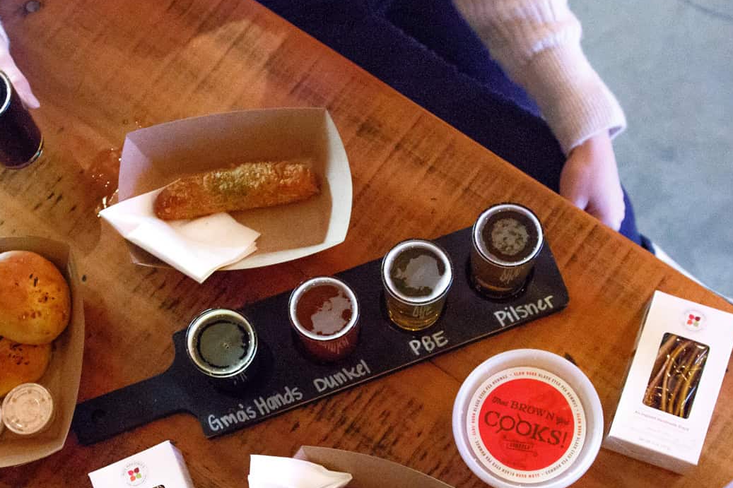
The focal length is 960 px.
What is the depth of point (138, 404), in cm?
68.7
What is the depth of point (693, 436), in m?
0.636
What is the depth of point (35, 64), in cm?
77.0
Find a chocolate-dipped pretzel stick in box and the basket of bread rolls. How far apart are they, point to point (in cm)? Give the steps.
Chocolate-dipped pretzel stick in box: pixel (673, 382), depth ≈ 64.9 cm
Basket of bread rolls: pixel (3, 363), depth ≈ 68.4 cm
Difference in the image plane ≈ 46.4 cm
Depth difference = 68.4 − 64.9 = 3.5 cm
Straight-line distance = √(difference in the image plane² + depth difference²) = √(46.4² + 3.5²) = 46.5 cm
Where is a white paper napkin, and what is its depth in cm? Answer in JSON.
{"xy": [183, 236], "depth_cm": 70.6}
